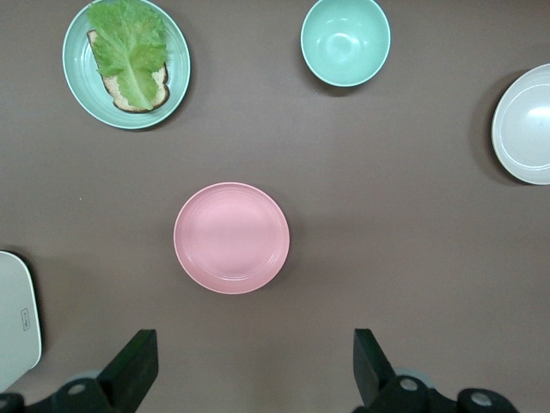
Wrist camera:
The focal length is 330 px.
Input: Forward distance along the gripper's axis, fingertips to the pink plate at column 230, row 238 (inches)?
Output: 16.8 in
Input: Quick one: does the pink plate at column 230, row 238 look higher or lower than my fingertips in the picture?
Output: higher
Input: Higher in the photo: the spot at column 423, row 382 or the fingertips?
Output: the fingertips
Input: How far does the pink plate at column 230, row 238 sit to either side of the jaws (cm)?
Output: 7.4 cm to the left
